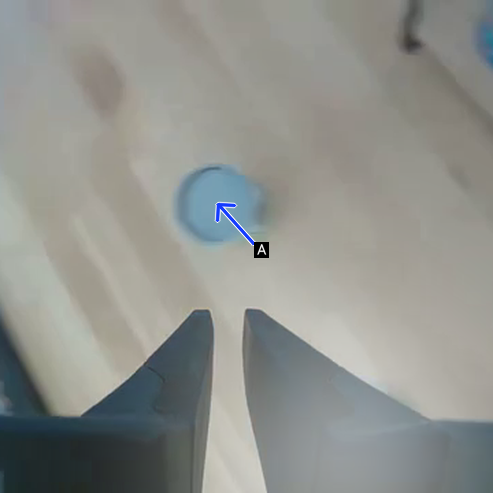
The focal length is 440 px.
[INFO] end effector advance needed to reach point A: 25.9 centimetres
